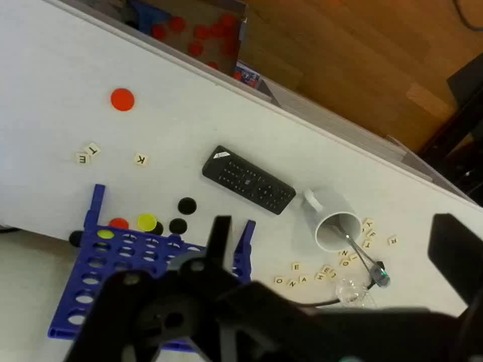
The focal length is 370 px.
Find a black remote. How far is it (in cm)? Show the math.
Position in the image: (229, 170)
Endpoints: (241, 195), (257, 167)
Apparent span = √((257 − 241)² + (195 − 167)²) = 32 px
Actual span ≈ 5.6 cm
Distance = focal length × actual span ÷ apparent span = 370 × 5.6 ÷ 32 = 64.8 cm
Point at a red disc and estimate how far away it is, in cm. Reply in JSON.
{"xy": [122, 94], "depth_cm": 53.5}
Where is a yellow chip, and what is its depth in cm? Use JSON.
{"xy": [146, 221], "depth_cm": 64.0}
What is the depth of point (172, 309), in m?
0.11
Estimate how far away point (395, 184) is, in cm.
69.3
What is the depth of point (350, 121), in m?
1.29
